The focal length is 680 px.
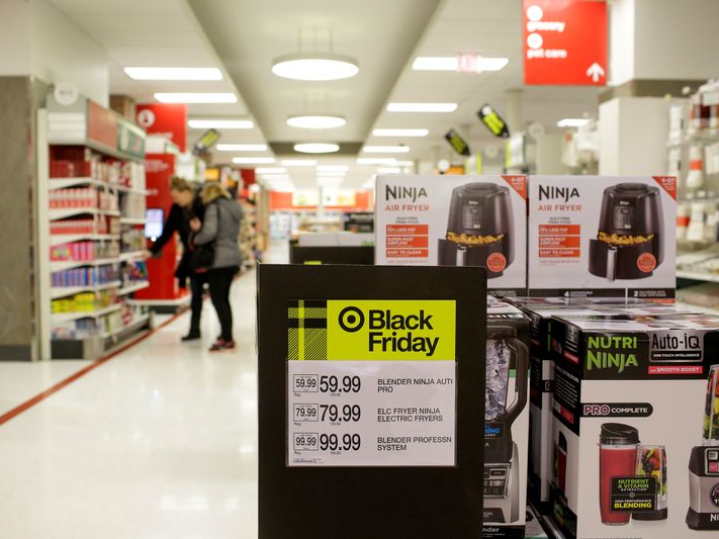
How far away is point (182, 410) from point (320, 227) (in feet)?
24.8

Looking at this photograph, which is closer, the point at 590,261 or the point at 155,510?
the point at 590,261

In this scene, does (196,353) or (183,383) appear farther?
(196,353)

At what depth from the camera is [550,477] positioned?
1.39 metres

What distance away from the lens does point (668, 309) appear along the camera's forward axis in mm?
1568

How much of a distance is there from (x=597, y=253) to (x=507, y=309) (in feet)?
1.75

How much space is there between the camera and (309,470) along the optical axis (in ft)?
3.80

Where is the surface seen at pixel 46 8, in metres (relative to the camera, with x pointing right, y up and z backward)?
(-3.00, 2.50, -6.54)

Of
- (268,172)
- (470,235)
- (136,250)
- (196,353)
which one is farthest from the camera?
(268,172)

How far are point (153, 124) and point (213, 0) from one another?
4021mm

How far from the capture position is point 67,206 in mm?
6576

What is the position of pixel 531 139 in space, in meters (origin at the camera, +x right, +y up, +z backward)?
(2.43, 1.85, -9.68)

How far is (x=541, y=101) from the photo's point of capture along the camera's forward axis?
12773 millimetres

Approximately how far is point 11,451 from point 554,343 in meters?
3.60

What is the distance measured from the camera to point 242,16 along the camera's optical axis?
8.16 meters

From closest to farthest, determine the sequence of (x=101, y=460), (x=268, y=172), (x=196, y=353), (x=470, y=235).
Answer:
(x=470, y=235) → (x=101, y=460) → (x=196, y=353) → (x=268, y=172)

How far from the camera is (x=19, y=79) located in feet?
20.6

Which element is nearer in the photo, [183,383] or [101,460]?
[101,460]

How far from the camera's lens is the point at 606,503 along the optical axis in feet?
4.08

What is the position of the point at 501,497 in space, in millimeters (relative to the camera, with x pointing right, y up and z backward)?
(271, -435, -1306)

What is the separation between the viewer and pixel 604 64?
588 cm

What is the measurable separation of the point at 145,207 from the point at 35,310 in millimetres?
2839

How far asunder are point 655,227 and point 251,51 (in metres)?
8.76
